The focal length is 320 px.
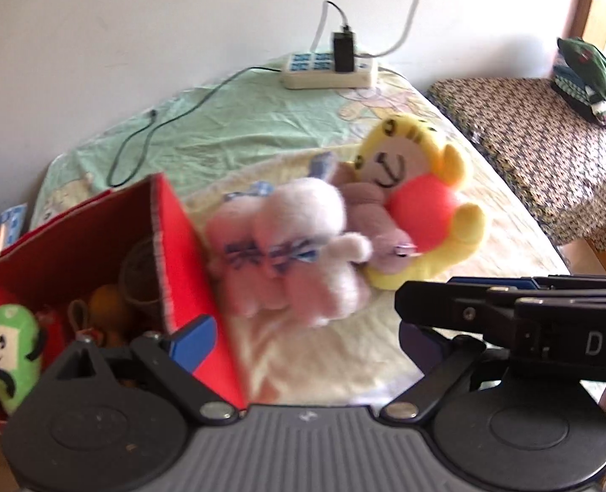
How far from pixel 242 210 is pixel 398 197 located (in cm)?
14.4

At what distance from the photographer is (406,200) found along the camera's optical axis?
266 millimetres

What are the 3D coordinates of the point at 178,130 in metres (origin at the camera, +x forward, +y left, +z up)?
(0.520, 0.229, 0.212)

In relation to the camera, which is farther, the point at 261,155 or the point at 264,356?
the point at 261,155

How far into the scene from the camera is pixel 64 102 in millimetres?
468

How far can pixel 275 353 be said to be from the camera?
12.21 inches

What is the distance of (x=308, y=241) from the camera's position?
0.842 ft

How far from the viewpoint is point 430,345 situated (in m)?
0.099

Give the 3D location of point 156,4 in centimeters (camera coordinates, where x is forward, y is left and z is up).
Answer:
(39.3, 26.7, 43.3)

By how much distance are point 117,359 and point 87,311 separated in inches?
11.25

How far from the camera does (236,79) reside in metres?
0.574

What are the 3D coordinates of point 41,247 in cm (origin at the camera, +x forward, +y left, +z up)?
(26.1, 29.2, -0.3)

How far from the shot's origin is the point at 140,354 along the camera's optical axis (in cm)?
8.1

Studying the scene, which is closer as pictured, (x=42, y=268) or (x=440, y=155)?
(x=440, y=155)

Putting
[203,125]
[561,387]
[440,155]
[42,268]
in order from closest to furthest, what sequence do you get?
[561,387]
[440,155]
[42,268]
[203,125]

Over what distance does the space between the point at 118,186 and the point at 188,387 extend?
1.668ft

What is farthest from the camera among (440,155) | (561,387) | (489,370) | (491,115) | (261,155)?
(491,115)

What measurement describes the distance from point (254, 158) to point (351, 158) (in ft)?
0.470

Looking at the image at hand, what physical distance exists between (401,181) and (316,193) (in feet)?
0.269

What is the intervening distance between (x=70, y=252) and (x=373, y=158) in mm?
341

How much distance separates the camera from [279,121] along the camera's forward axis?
1.617 feet

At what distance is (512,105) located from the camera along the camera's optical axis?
2.188 ft

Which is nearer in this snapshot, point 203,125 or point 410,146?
point 410,146
